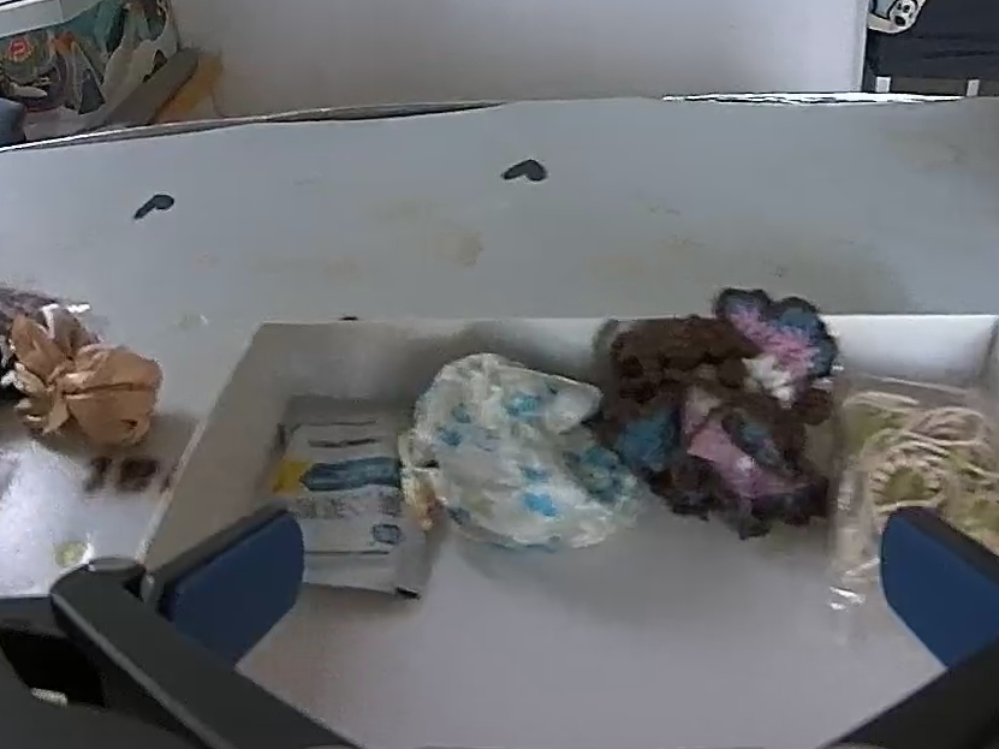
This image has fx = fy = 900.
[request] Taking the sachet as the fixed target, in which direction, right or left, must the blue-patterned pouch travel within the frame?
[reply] left
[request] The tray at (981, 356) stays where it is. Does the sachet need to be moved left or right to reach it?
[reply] right
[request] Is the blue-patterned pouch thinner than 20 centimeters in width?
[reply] Yes
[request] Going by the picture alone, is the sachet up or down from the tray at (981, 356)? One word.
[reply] down
